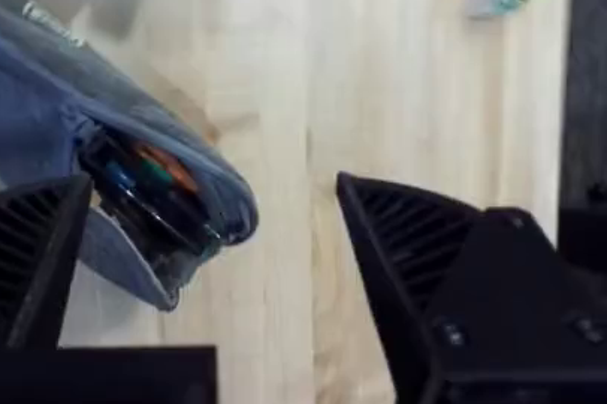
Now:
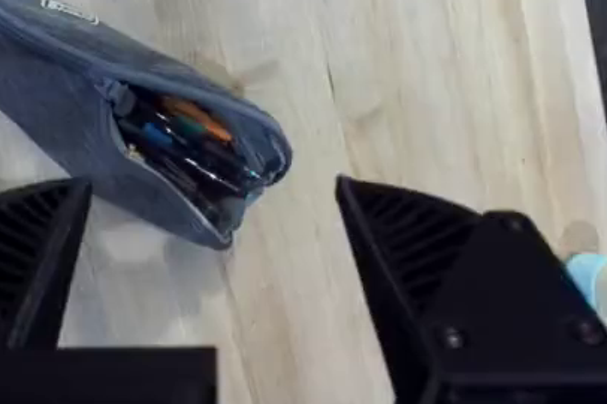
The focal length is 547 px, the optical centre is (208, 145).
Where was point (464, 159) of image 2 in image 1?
hidden
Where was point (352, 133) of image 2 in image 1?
[318, 200]
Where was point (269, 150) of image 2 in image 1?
[235, 212]
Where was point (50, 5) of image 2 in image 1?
[32, 14]
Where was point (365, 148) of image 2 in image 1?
[328, 217]
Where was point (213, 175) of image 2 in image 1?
[170, 227]
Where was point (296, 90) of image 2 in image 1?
[272, 146]
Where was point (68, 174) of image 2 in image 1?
hidden
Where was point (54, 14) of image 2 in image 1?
[35, 27]
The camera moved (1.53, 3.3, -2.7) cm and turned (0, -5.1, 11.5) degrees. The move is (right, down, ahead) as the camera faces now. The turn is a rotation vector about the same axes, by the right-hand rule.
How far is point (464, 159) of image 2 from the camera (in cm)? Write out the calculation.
Match in image 1: hidden, so can't triangulate
Depth by eye ≈ 51.1 cm
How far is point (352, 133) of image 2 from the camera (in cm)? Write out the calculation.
Match in image 1: (318, 200)
Lens distortion: small
Corrected for the turn = (318, 200) rotated by (0, 5.1, -11.5) degrees = (378, 173)
Shift in y = 173 − 133 = 40 px
Pixels from centre = 173 − 145 = 28 px
Depth = (focal length × move down − pixels from centre × move ahead) / shift = (547 × 3.3 − 28 × (-2.7)) / 40 = (1805.1 − (-75.6)) / 40 = 1880.7 / 40 = 47.0 cm
